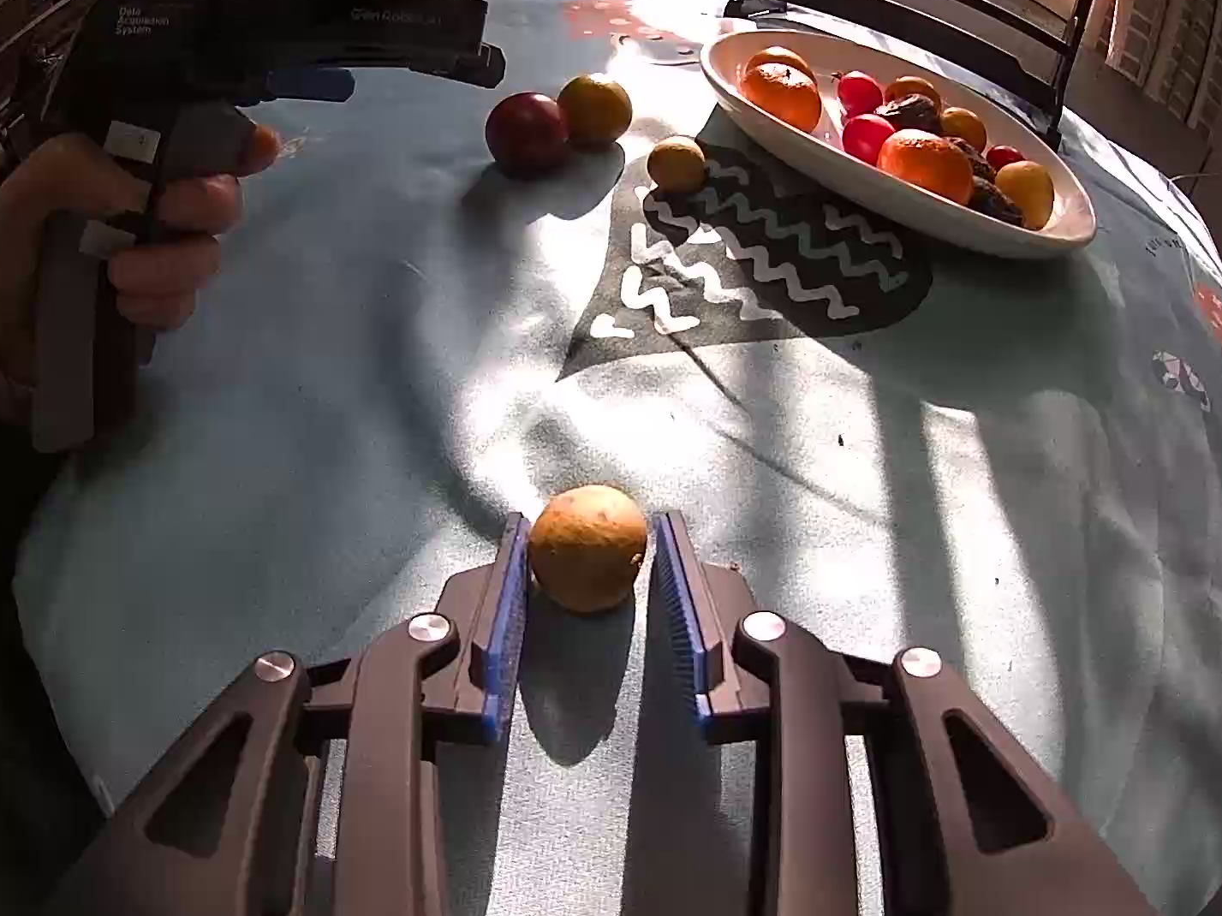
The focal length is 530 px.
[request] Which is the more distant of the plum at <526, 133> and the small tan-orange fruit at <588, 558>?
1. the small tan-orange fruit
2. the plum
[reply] 2
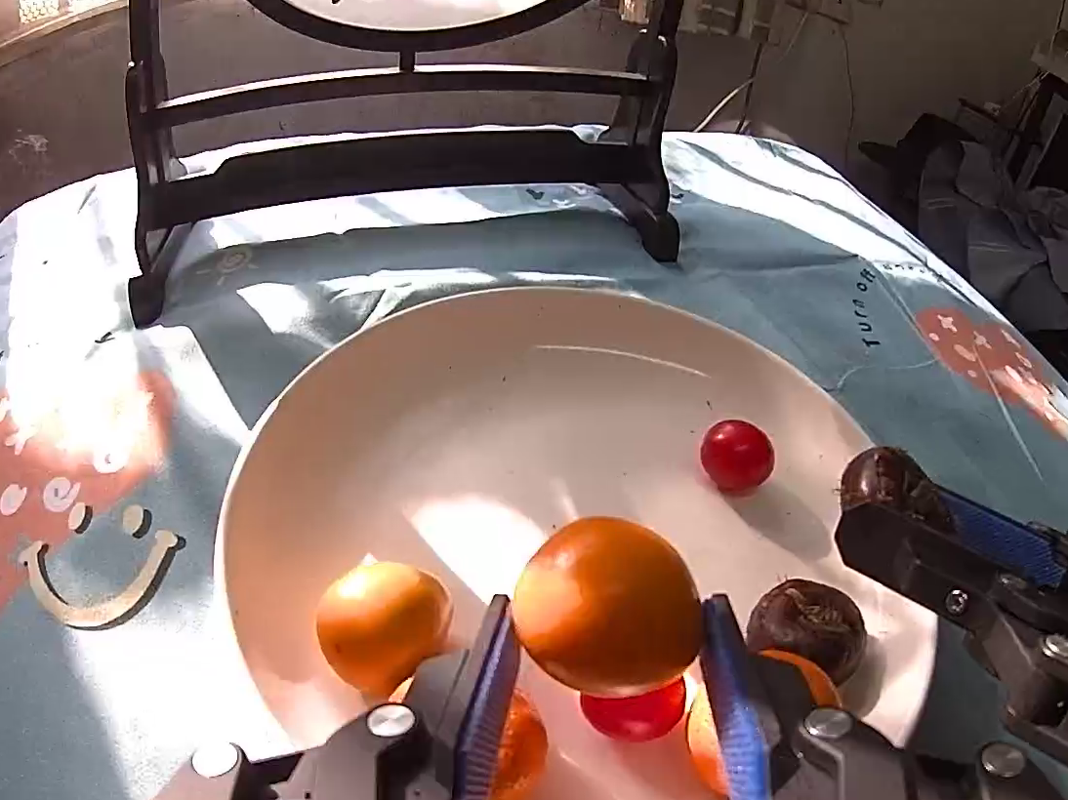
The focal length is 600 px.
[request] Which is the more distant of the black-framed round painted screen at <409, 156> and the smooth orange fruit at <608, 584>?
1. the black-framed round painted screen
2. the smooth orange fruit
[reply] 1
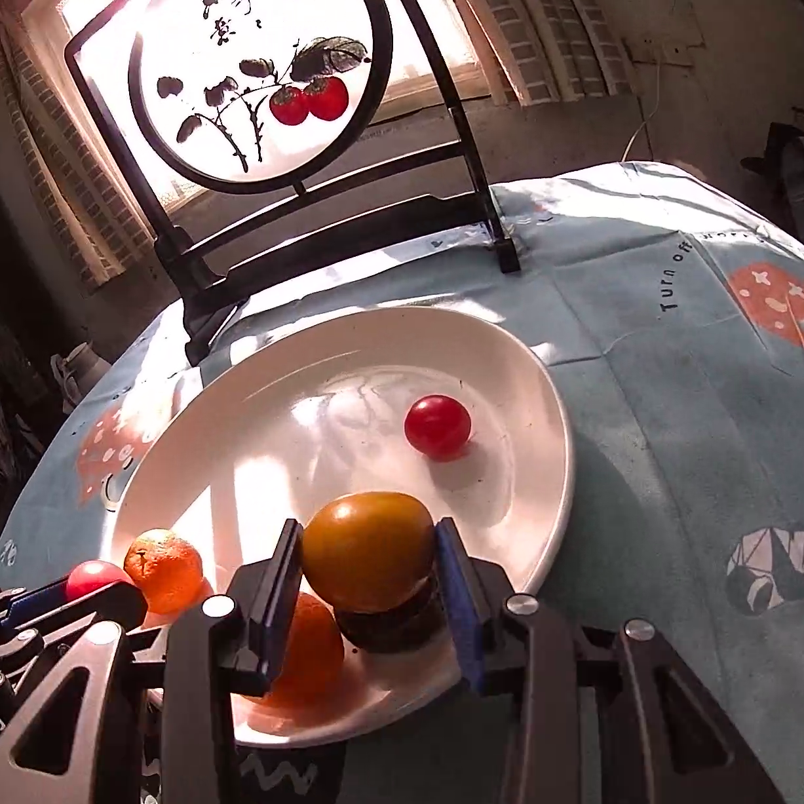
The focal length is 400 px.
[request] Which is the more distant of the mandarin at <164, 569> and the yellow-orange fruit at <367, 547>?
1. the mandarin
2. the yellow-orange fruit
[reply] 1
